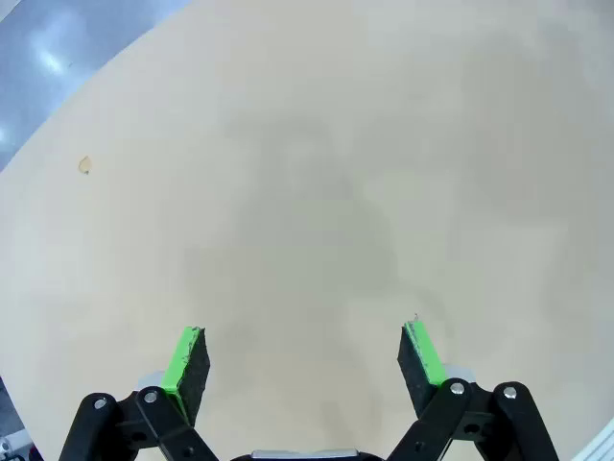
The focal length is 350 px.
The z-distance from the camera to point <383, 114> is 26.4cm.
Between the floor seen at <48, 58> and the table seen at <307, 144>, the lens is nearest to the table.
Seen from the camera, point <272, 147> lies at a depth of 26.9cm.
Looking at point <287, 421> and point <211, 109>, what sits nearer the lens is point <287, 421>.
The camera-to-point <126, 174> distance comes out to 28.1cm.
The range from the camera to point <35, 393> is 26.6cm.
